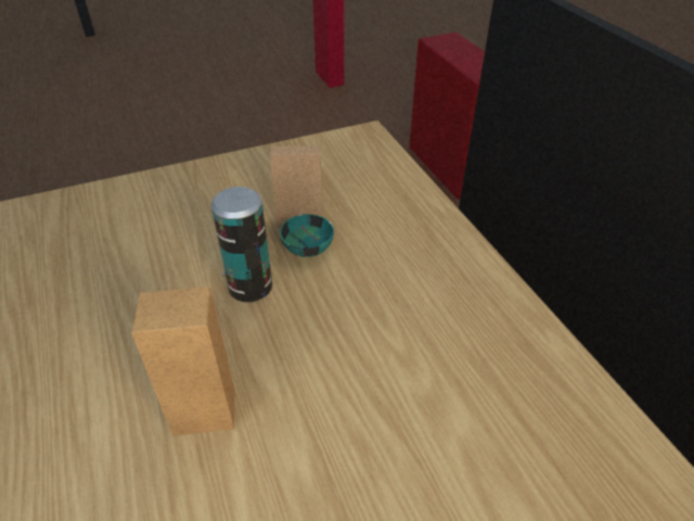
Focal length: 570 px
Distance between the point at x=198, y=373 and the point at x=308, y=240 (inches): 11.7
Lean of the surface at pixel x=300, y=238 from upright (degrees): 90
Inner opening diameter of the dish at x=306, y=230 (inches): 2.6
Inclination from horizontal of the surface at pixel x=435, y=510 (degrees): 0
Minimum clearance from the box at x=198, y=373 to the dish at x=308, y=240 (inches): 7.9
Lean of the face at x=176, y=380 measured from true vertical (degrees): 0
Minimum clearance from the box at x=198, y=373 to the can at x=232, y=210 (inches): 4.7
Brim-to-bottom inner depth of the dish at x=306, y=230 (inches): 0.7
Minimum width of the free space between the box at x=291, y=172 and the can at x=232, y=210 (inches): 3.7
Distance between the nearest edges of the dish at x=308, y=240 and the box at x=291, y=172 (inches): 0.2
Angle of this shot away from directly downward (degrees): 47
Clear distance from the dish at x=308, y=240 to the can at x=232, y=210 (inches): 1.7
